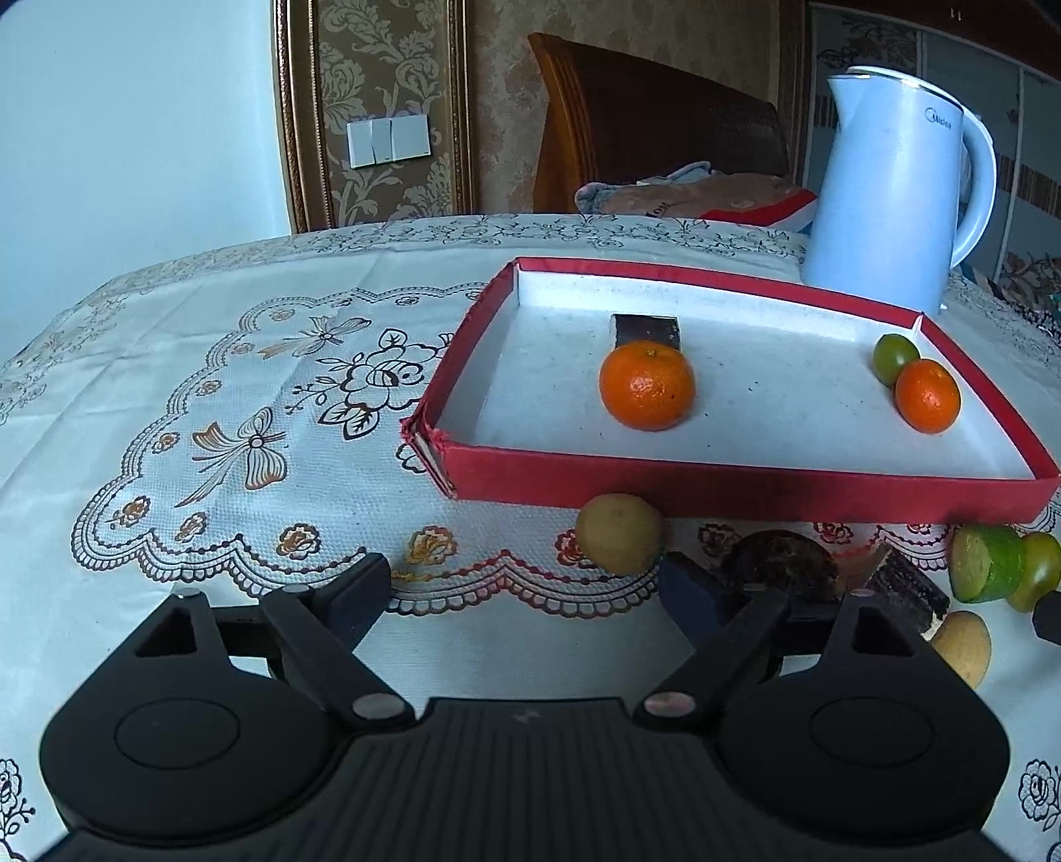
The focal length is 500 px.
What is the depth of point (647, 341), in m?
0.22
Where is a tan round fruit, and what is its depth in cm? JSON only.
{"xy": [617, 528], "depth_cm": 15.2}
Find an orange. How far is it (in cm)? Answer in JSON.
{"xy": [646, 381], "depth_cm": 20.2}
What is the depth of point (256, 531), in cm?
17.3
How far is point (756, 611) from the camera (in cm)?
8.5
